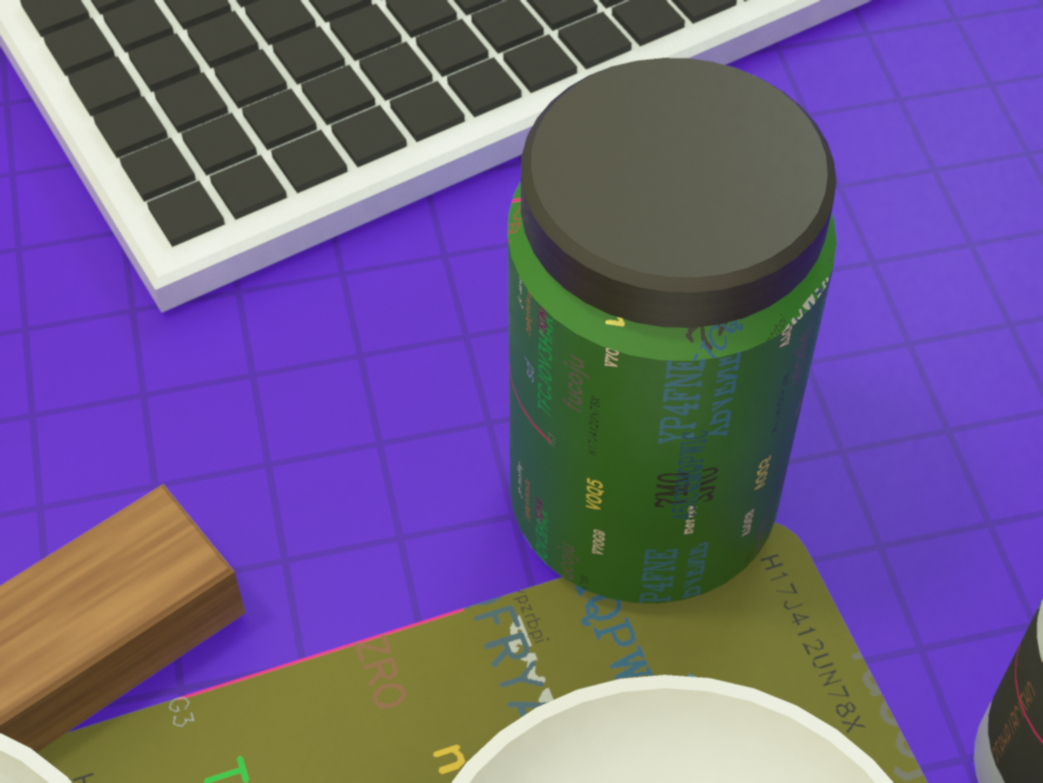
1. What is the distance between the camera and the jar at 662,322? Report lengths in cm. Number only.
33.8
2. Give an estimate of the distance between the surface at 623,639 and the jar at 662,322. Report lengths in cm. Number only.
11.4
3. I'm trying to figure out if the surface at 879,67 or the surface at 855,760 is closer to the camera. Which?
surface at 855,760
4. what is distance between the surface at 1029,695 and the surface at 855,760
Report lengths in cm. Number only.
3.9
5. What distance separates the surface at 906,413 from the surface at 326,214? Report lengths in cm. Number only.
16.7
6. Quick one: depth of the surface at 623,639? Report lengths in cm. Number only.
42.5
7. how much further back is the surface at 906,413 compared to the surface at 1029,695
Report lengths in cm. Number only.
10.0
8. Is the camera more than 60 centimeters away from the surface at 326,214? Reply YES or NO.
NO.
